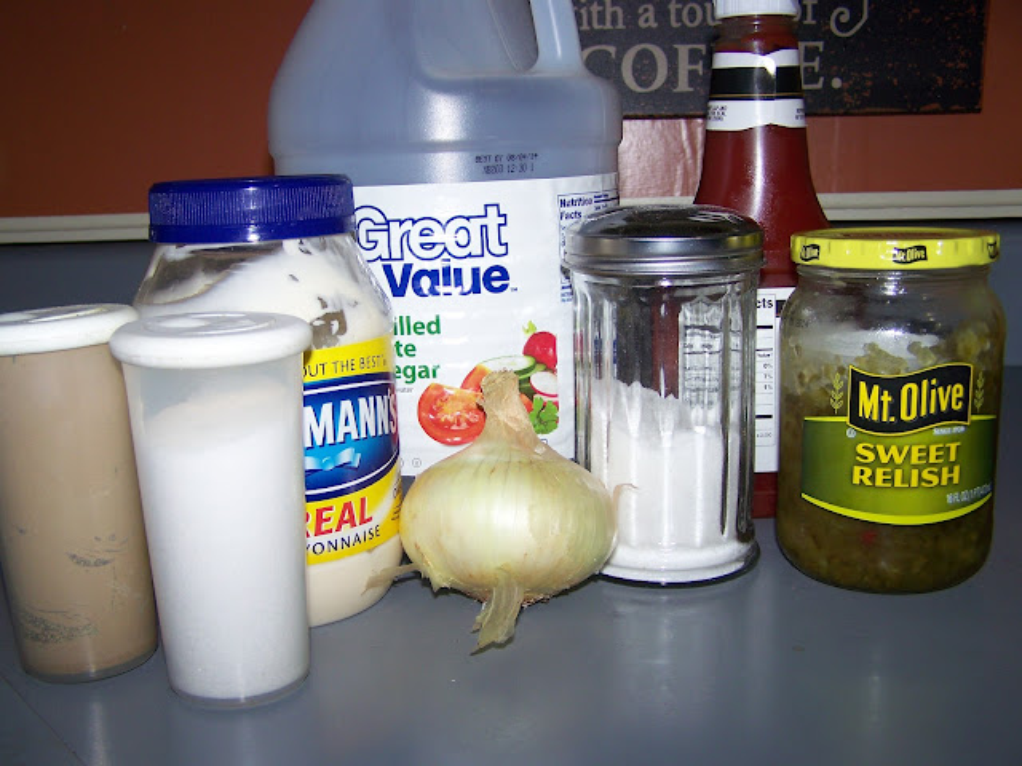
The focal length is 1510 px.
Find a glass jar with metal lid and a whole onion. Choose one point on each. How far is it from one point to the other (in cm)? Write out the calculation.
Glass jar with metal lid: pixel (668, 382), depth ≈ 63.0 cm
Whole onion: pixel (507, 517), depth ≈ 58.2 cm
Gap across the image ≈ 8.5 cm
Depth gap = 63.0 − 58.2 = 4.8 cm
Total distance = √(gap across the image² + depth gap²) = √(8.5² + 4.8²) = 9.8 cm
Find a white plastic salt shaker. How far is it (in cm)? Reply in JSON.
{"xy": [222, 498], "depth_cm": 51.6}
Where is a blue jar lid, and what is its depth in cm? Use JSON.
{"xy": [249, 209], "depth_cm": 54.5}
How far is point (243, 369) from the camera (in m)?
0.509
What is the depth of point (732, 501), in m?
0.633
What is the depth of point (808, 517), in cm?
61.8
